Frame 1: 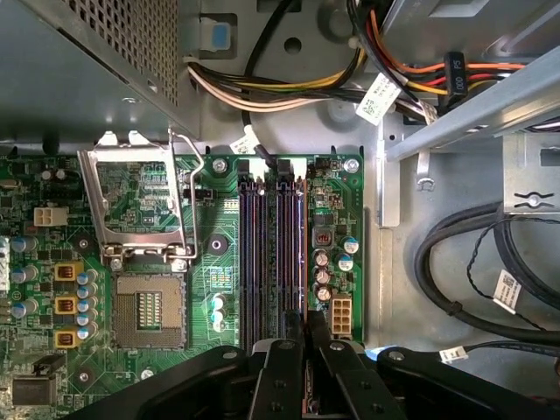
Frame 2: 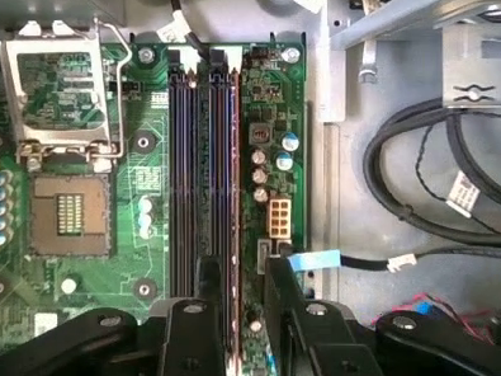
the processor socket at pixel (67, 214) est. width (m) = 0.040
